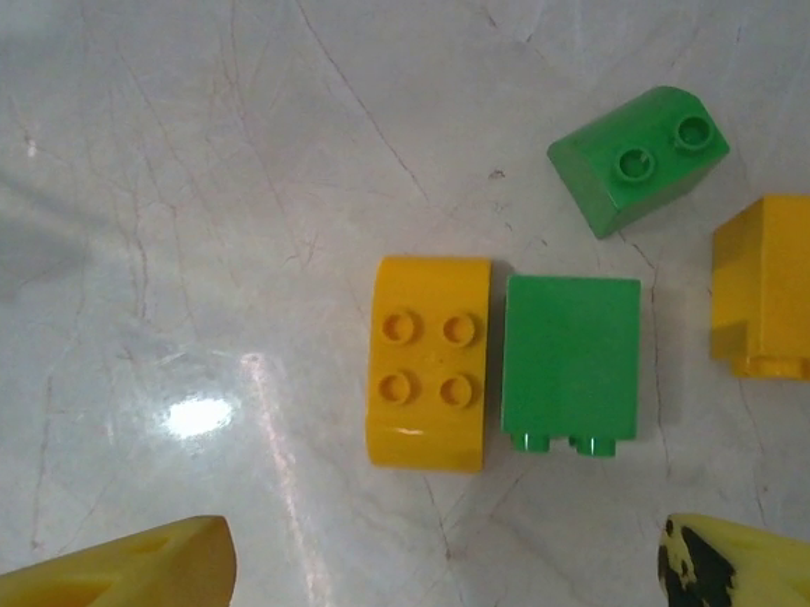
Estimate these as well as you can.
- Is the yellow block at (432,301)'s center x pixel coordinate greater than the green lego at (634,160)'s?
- no
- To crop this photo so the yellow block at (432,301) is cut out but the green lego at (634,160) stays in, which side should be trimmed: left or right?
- left
